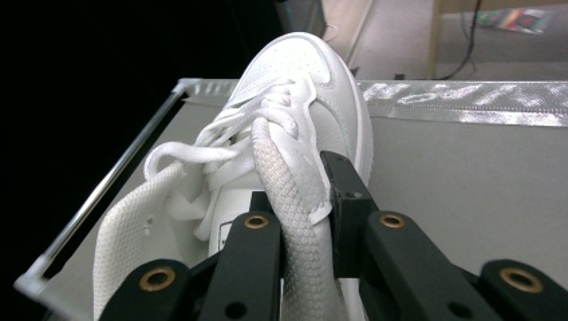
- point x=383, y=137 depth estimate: 23.6 cm
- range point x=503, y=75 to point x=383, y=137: 134.2 cm
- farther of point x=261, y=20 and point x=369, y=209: point x=261, y=20
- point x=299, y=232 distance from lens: 7.6 cm
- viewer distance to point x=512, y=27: 138.9 cm
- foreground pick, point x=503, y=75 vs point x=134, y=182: point x=134, y=182
